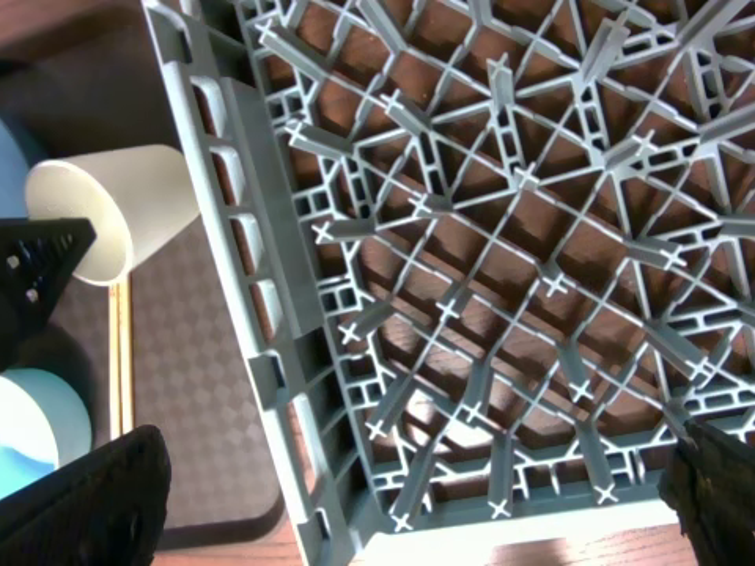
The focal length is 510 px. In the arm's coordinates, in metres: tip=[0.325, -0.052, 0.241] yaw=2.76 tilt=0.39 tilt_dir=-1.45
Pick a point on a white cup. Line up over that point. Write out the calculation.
White cup: pixel (123, 187)
Going straight down, the gripper lands at: (484, 301)
Error right in the image ≈ -0.206 m
Error up in the image ≈ 0.068 m
Image right, in the arm's axes = (cos(yaw), sin(yaw)) = (cos(2.76), sin(2.76)) = (-0.928, 0.372)
Image up, in the arm's axes = (-sin(yaw), cos(yaw)) = (-0.372, -0.928)
Move = error right × image right + error up × image up = -0.206 × (-0.928, 0.372) + 0.068 × (-0.372, -0.928) = (0.166, -0.140) m
New position = tip + move = (0.325, -0.052) + (0.166, -0.140) = (0.491, -0.192) m
Length of the move = √(0.166² + (-0.140)²) = 0.217 m
Lined up to begin with (within 0.02 m)? 0.217 ≥ 0.02, so no
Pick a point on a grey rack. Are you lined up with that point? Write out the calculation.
Grey rack: pixel (389, 198)
Going straight down, the gripper lands at: (484, 301)
Error right in the image ≈ -0.064 m
Error up in the image ≈ 0.066 m
Image right, in the arm's axes = (cos(yaw), sin(yaw)) = (cos(2.76), sin(2.76)) = (-0.928, 0.372)
Image up, in the arm's axes = (-sin(yaw), cos(yaw)) = (-0.372, -0.928)
Move = error right × image right + error up × image up = -0.064 × (-0.928, 0.372) + 0.066 × (-0.372, -0.928) = (0.035, -0.085) m
New position = tip + move = (0.325, -0.052) + (0.035, -0.085) = (0.360, -0.137) m
Length of the move = √(0.035² + (-0.085)²) = 0.092 m
Lined up (within 0.02 m)? 0.092 ≥ 0.02, so no
